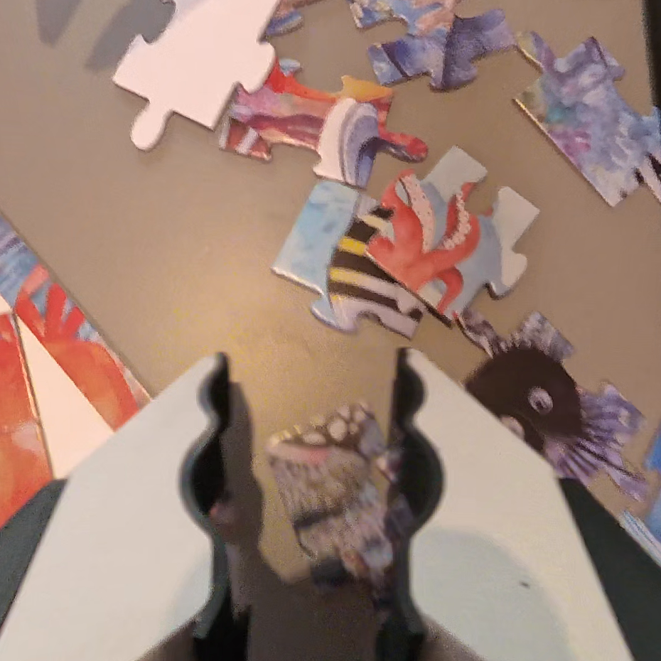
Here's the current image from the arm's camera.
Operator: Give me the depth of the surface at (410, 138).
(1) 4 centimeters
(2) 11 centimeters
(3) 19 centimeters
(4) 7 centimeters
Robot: (3)
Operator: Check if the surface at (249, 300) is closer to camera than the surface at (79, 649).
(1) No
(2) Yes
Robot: (1)
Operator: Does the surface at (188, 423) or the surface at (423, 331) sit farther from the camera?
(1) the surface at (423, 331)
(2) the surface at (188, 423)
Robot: (1)
